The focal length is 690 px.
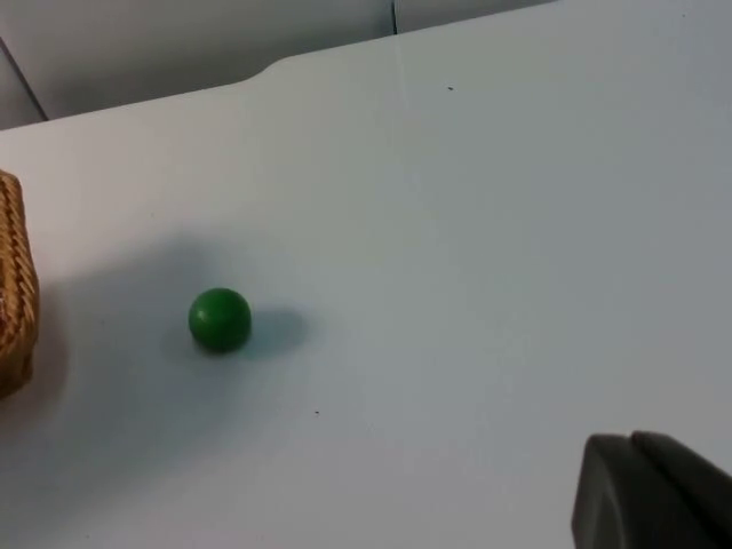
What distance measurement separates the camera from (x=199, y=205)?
604 mm

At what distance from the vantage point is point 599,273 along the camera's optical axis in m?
0.495

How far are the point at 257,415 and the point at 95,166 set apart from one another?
33.8cm

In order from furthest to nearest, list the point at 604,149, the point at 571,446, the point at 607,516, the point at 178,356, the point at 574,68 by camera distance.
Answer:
the point at 574,68
the point at 604,149
the point at 178,356
the point at 571,446
the point at 607,516

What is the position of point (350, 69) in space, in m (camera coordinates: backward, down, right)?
(-0.710, -0.229, -0.014)

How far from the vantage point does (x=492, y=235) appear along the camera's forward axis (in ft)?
1.752

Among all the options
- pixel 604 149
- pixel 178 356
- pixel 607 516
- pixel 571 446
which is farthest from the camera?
pixel 604 149

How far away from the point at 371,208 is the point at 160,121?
260mm

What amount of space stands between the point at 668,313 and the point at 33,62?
660 millimetres

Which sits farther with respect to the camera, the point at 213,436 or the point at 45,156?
the point at 45,156

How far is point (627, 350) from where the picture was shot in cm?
45.1

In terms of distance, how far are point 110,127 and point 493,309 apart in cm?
43.9

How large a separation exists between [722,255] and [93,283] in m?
0.471

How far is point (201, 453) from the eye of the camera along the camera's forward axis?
445mm

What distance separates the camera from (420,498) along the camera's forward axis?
406mm

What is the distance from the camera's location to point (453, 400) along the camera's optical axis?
1.458 feet

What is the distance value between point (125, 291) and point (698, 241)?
42.9 cm

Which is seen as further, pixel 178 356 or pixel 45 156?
pixel 45 156

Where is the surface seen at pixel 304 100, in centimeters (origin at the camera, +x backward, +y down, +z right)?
(-68.5, -19.1, -5.9)

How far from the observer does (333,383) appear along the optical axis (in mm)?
465

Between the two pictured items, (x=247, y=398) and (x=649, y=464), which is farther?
(x=247, y=398)

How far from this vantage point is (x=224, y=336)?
0.479m

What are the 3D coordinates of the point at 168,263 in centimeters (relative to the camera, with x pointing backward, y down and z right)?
(-56.2, -2.5, -15.7)
